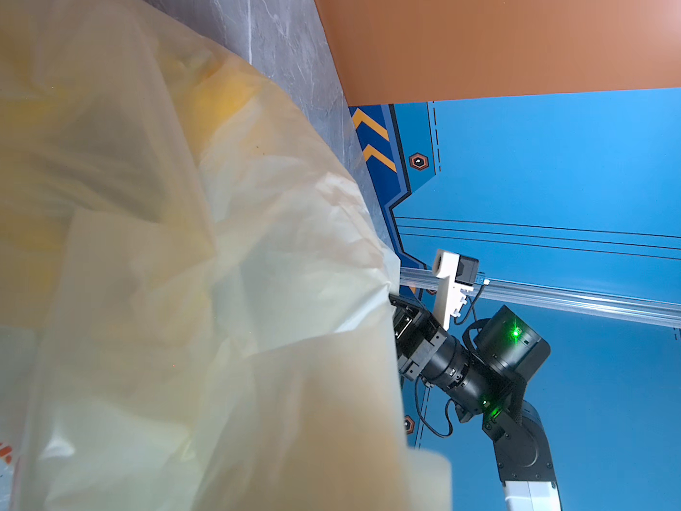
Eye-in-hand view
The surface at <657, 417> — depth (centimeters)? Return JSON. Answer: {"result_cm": 68.4}
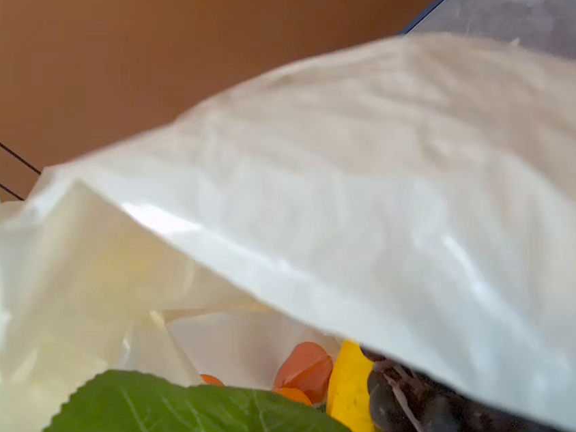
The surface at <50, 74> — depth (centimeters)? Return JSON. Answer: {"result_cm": 41.8}
